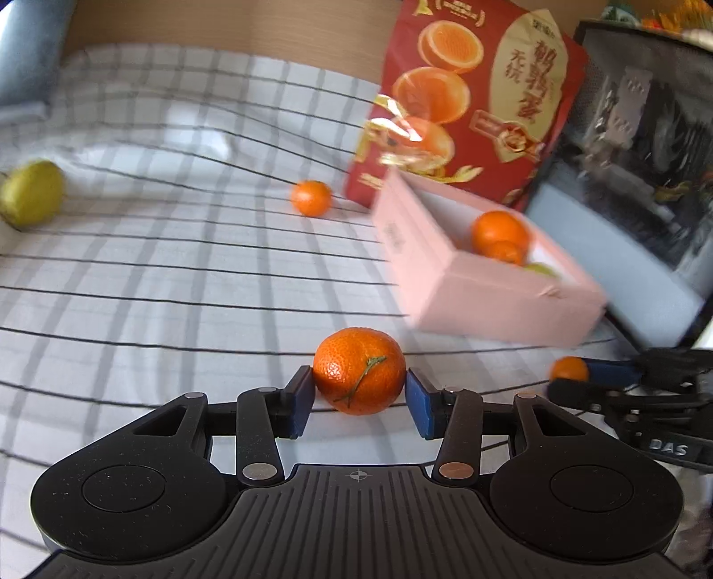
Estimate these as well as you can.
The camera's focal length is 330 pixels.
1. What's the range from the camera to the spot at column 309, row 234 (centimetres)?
31.0 cm
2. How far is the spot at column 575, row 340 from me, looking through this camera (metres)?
0.272 m
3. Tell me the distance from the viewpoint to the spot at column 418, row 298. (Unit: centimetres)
23.8 cm
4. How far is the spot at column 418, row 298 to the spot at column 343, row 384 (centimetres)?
12.2 cm
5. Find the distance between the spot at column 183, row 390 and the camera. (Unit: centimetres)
14.1 cm
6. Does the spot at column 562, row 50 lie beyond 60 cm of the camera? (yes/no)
No
